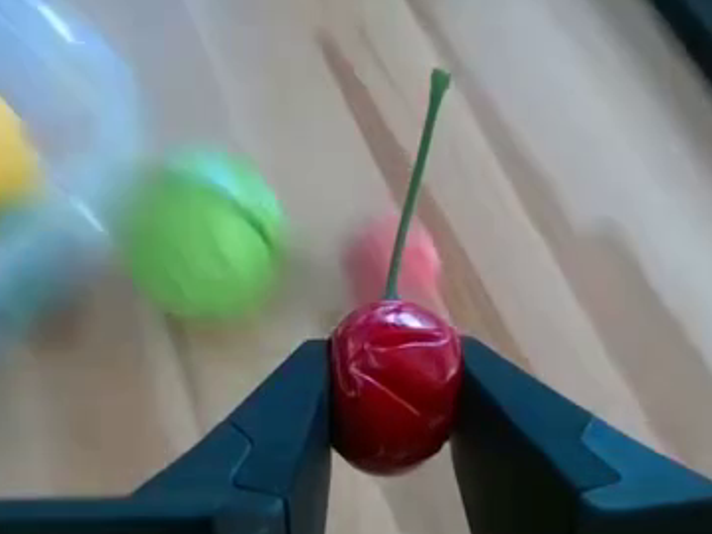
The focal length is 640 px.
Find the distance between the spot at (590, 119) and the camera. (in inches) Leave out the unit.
10.0
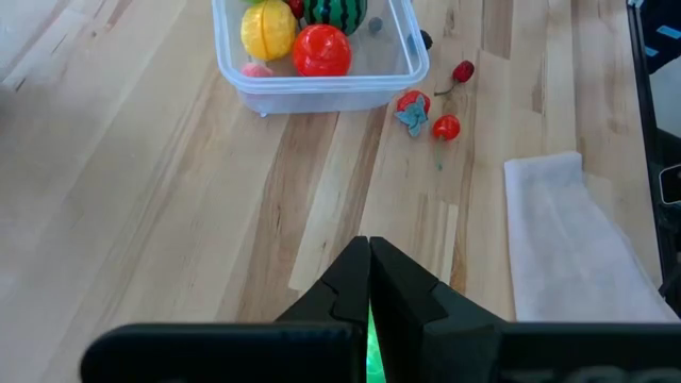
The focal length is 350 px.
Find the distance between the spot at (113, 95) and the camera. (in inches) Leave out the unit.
11.2
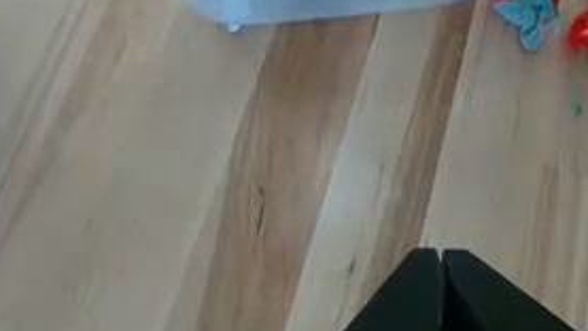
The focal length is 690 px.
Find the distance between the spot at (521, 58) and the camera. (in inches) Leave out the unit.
12.7
